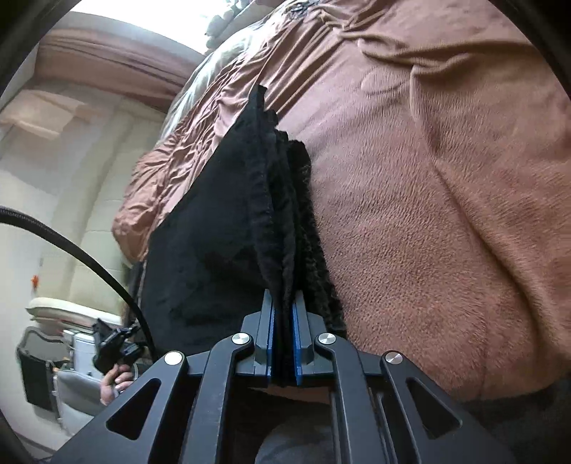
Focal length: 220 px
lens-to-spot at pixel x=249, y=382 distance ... 0.067 metres
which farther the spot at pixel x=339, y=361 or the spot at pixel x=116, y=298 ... the spot at pixel x=116, y=298
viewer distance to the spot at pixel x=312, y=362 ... 0.073 metres
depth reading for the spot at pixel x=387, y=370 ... 0.062 metres
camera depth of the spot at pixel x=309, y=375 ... 0.068 metres
